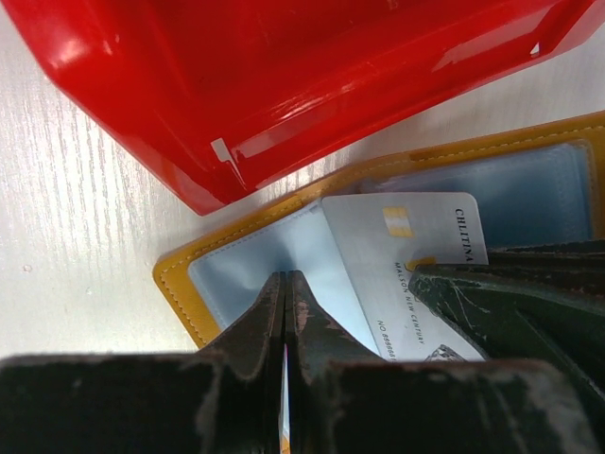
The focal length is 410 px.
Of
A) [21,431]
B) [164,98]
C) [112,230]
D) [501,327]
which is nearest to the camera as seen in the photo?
[21,431]

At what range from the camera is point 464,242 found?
0.394 ft

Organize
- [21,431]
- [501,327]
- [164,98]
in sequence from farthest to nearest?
[501,327] → [164,98] → [21,431]

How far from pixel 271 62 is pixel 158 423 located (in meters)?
0.117

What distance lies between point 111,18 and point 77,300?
11.7 cm

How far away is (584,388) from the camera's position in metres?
0.097

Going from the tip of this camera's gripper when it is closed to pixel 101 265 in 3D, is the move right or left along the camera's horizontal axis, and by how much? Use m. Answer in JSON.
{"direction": "left", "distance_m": 0.063}

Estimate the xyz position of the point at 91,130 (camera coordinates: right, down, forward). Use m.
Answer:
(-0.065, -0.030, 0.123)

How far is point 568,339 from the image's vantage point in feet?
0.325

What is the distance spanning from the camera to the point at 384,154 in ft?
0.484

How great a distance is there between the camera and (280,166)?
108 mm

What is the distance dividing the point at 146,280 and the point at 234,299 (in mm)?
33

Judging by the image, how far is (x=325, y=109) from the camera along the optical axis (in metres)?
0.097

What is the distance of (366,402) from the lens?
0.101ft

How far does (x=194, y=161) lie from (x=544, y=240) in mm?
107

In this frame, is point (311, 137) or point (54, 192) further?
point (54, 192)

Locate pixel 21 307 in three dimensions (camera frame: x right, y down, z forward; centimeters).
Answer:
(-9.7, 2.8, 13.7)

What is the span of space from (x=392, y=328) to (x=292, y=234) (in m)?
0.054

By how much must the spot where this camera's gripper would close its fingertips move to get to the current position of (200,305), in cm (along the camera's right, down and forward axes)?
(-3.2, 1.1, 0.3)

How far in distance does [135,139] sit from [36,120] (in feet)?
0.245

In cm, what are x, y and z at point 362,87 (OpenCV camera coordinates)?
(1.4, -3.2, 9.5)

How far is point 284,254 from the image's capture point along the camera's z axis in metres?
0.151

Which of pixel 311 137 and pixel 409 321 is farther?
pixel 409 321

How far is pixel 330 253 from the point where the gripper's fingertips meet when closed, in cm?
2.0

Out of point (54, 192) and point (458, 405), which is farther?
point (54, 192)

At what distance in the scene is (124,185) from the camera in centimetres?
13.1
